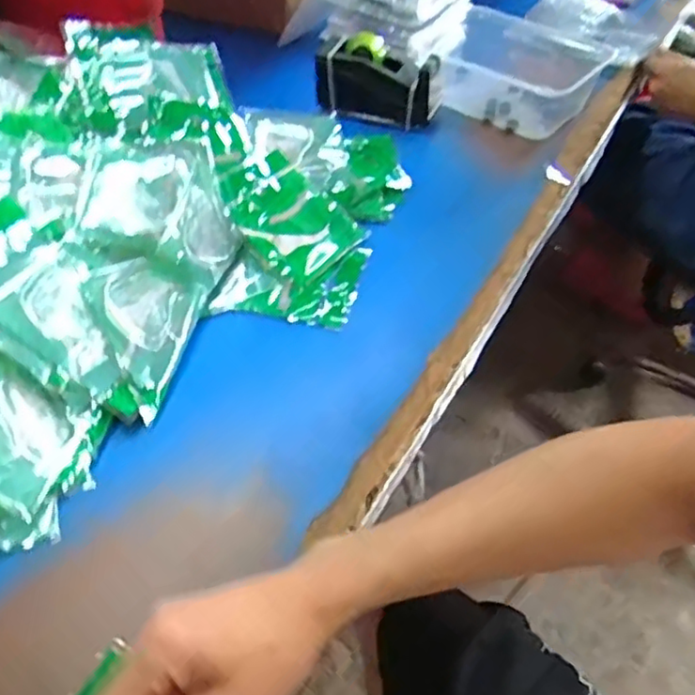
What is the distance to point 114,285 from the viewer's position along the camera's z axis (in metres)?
0.541

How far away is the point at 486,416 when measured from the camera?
1.427m

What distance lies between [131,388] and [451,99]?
23.76 inches

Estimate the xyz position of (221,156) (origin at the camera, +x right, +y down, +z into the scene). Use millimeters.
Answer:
(-129, -196, 666)

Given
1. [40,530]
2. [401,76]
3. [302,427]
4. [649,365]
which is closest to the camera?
[40,530]

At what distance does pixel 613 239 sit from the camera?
1.205 meters

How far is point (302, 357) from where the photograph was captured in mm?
565

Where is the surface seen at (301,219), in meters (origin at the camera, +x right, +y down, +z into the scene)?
(-0.046, -0.129, 0.656)

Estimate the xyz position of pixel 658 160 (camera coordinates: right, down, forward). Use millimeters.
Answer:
(483, -290, 1009)

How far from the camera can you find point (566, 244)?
1338 millimetres

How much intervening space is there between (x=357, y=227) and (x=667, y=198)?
634 millimetres

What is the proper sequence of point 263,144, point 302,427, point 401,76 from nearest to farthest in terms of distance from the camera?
1. point 302,427
2. point 263,144
3. point 401,76

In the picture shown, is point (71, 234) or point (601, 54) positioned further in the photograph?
point (601, 54)

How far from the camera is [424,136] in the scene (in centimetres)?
80.6

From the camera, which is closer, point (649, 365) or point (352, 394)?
point (352, 394)

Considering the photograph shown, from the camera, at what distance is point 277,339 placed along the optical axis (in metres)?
0.574

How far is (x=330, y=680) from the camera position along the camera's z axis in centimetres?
103.5

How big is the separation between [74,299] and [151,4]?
1.317 feet

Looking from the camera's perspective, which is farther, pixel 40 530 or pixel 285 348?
pixel 285 348

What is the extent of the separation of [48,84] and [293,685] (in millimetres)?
558

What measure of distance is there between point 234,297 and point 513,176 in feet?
1.197

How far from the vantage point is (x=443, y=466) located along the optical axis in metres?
1.352

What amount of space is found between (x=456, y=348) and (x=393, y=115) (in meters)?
0.380
